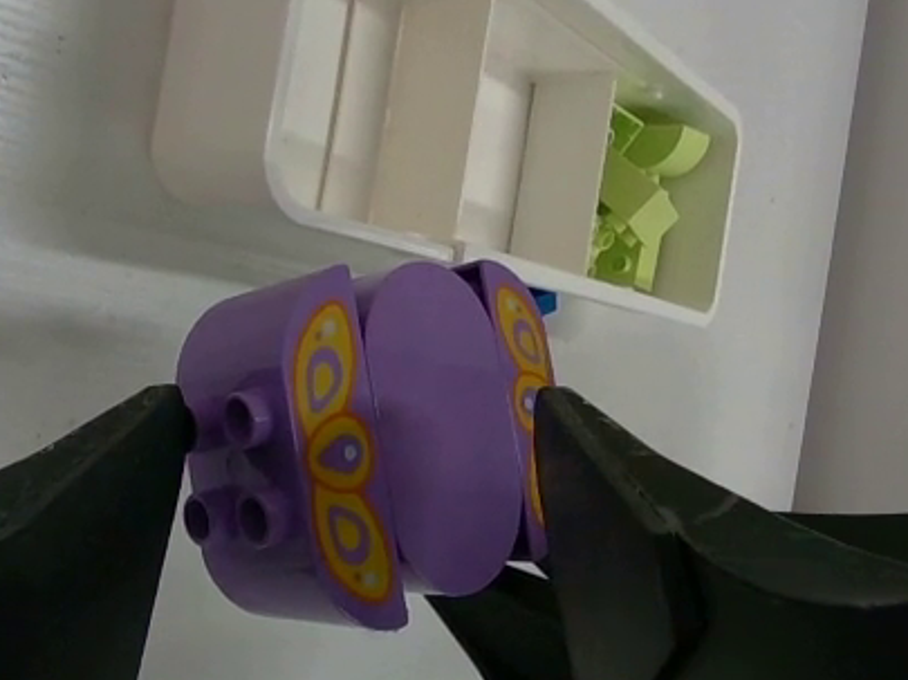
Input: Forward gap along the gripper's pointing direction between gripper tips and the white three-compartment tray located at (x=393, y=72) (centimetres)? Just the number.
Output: 16.6
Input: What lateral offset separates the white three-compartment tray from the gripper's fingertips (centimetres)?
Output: 0.2 to the right
